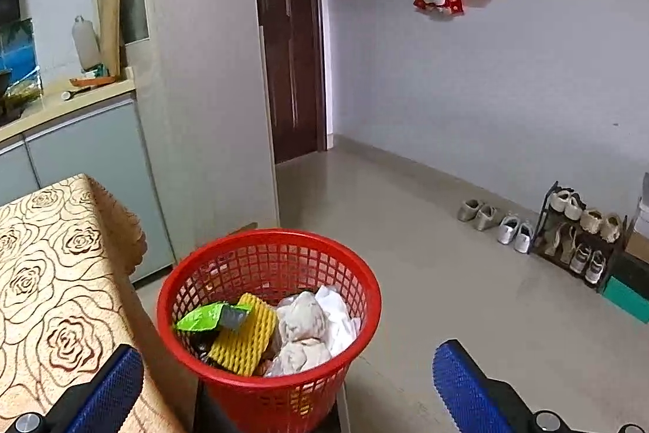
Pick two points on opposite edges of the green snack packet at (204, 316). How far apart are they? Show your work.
True span ≈ 6.2 cm
Endpoints: (181, 318), (247, 315)
Span in pixels = sqrt((247 - 181)^2 + (318 - 315)^2) = 66 px
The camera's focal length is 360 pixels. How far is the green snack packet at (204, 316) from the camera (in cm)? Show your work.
Distance from the camera = focal length * true span / span in pixels = 360 * 6.2 / 66 = 33.8 cm
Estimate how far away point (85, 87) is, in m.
0.97
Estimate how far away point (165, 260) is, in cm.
136.1
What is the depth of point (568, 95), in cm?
109.5
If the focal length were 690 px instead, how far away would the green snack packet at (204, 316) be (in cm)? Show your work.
Distance from the camera = focal length * true span / span in pixels = 690 * 6.2 / 66 = 64.8 cm
